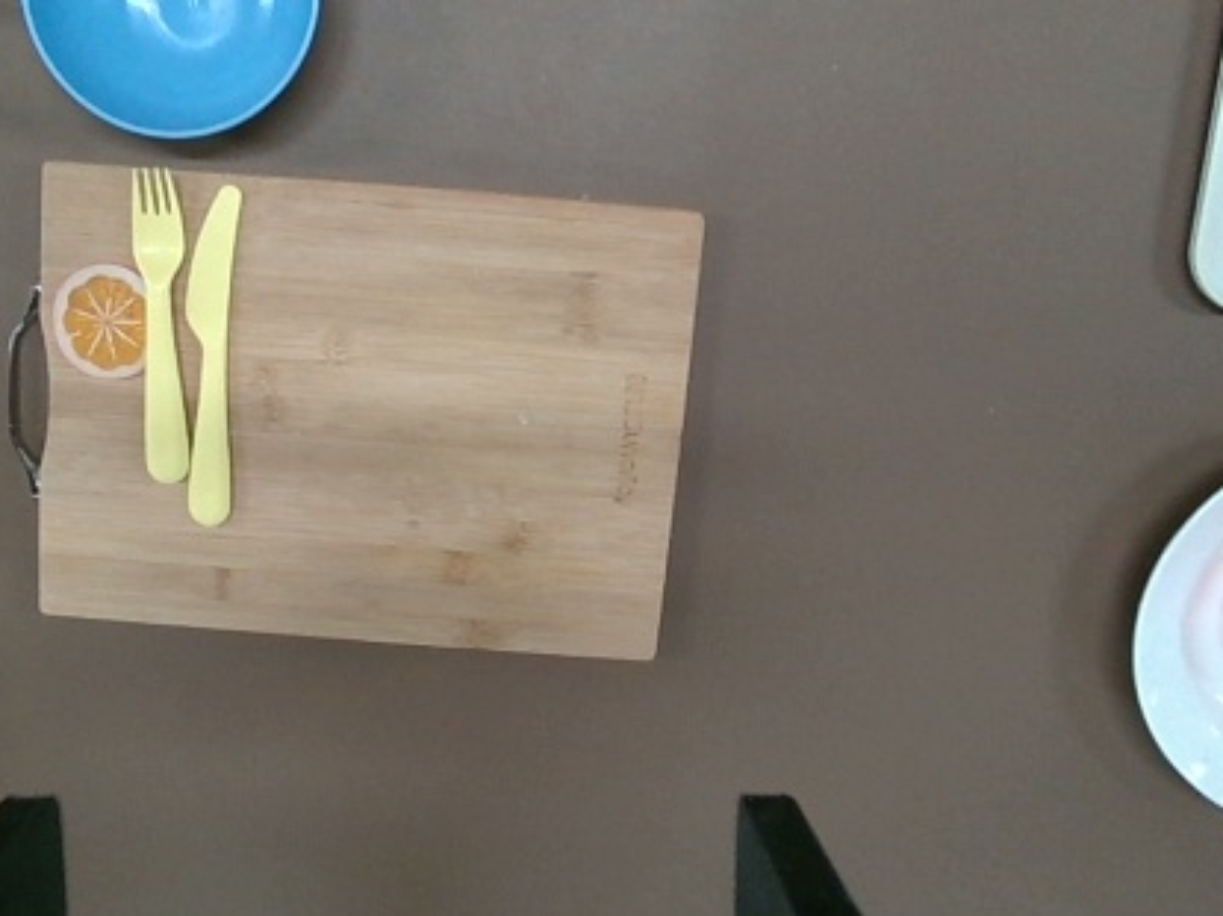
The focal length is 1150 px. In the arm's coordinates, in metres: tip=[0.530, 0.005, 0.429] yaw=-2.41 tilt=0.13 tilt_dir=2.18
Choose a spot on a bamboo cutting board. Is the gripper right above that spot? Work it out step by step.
Bamboo cutting board: pixel (461, 363)
Going straight down, the gripper lands at: (466, 334)
Error right in the picture ≈ -0.003 m
Error up in the picture ≈ -0.015 m
Picture right, in the arm's axes = (cos(yaw), sin(yaw)) = (cos(-2.41), sin(-2.41)) = (-0.744, -0.668)
Picture up, in the arm's axes = (-sin(yaw), cos(yaw)) = (0.668, -0.744)
Move = error right × picture right + error up × picture up = -0.003 × (-0.744, -0.668) + (-0.015) × (0.668, -0.744) = (-0.008, 0.013) m
Goal = tip + move = (0.530, 0.005) + (-0.008, 0.013) = (0.522, 0.018) m
Distance to move = √((-0.008)² + 0.013²) = 0.015 m
Lined up (within 0.02 m)? 0.015 < 0.02, so yes
